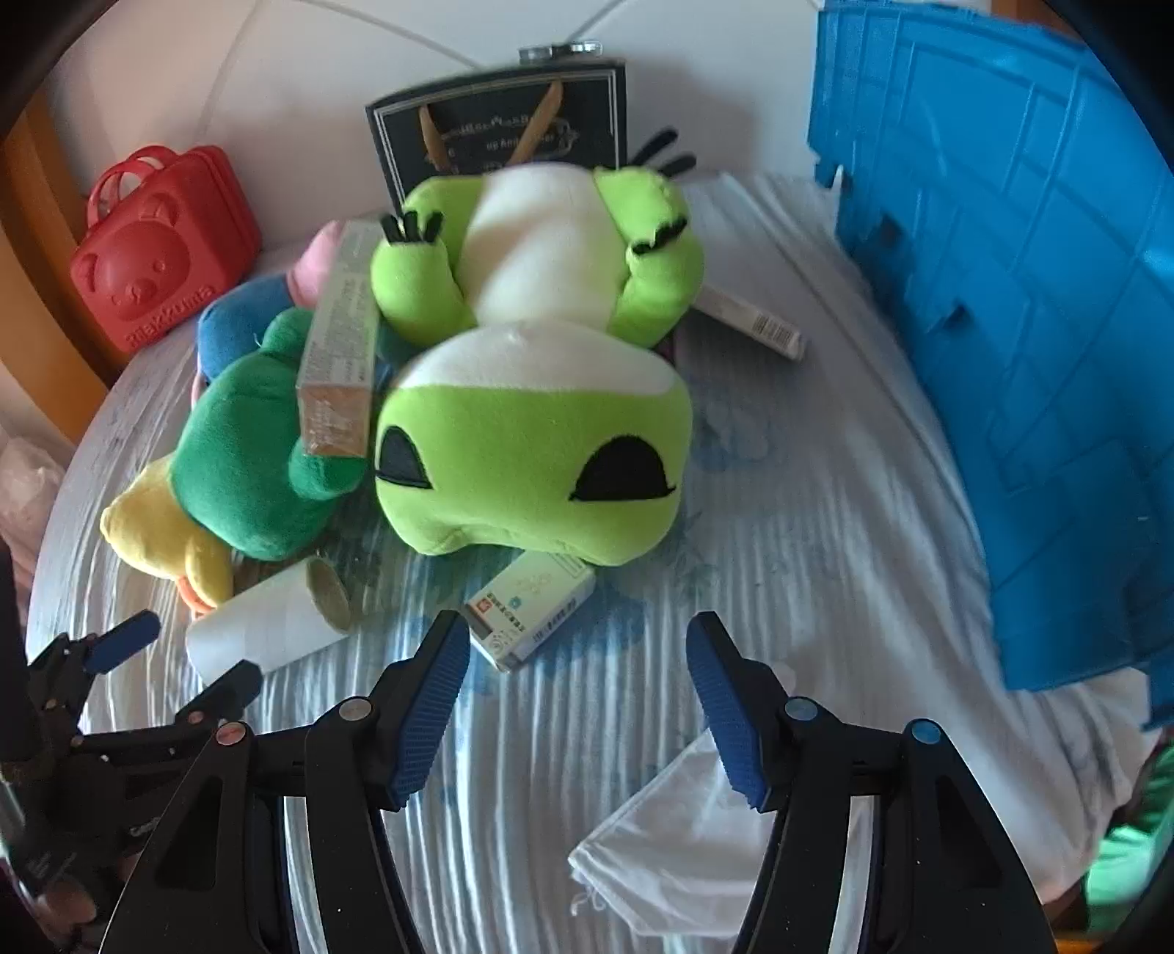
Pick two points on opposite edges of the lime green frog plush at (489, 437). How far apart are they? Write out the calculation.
Real size ≈ 12.4 cm
Edges: (376, 430), (689, 450)
Apparent size = √((689 − 376)² + (450 − 430)²) = 314 px
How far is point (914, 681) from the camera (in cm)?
17.5
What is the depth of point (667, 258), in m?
0.155
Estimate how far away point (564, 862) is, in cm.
15.6
